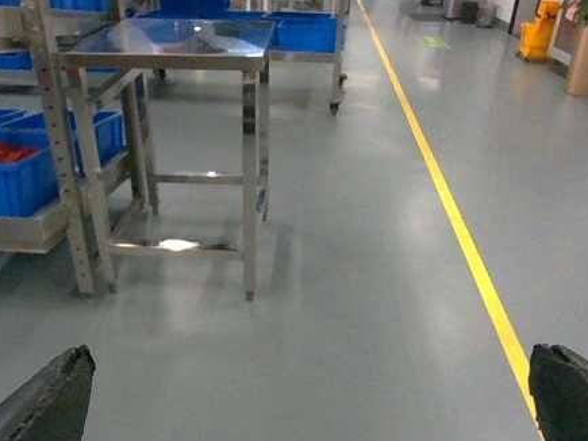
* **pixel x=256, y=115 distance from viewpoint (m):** 1.5
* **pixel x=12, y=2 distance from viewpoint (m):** 1.6
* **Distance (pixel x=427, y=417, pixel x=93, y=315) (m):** 1.0
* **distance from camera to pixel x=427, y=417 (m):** 1.4
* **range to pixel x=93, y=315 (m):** 1.7
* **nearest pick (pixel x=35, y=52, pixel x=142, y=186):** pixel x=35, y=52
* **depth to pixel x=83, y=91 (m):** 1.5
